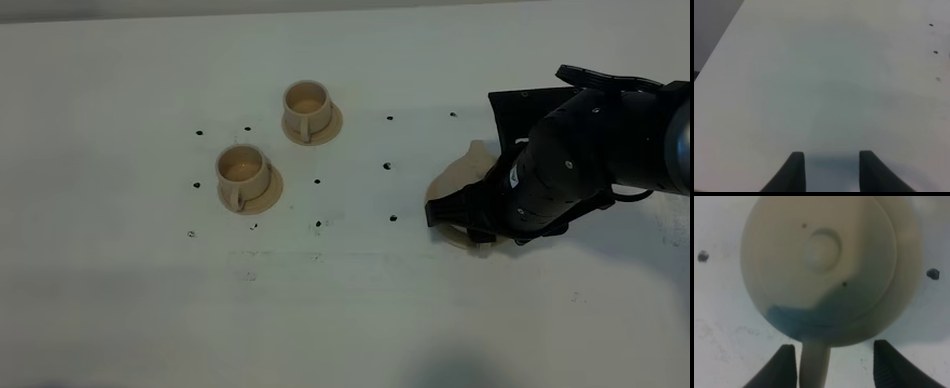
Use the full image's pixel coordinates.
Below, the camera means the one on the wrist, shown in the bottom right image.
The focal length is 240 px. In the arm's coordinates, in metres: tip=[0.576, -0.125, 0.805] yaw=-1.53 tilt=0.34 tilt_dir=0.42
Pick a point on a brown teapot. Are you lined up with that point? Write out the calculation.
Brown teapot: pixel (822, 264)
Going straight down, the gripper lands at: (833, 328)
Offset right in the picture ≈ -0.007 m
Offset up in the picture ≈ 0.045 m
Picture right, in the arm's axes = (cos(yaw), sin(yaw)) = (cos(-1.53), sin(-1.53)) = (0.041, -0.999)
Picture up, in the arm's axes = (-sin(yaw), cos(yaw)) = (0.999, 0.041)
Move = offset right · picture right + offset up · picture up = -0.007 · (0.041, -0.999) + 0.045 · (0.999, 0.041) = (0.045, 0.009) m
Goal = tip + move = (0.576, -0.125) + (0.045, 0.009) = (0.621, -0.116) m
Length of the move = √(0.045² + 0.009²) = 0.046 m
Lined up (within 0.02 m)? 0.046 ≥ 0.02, so no
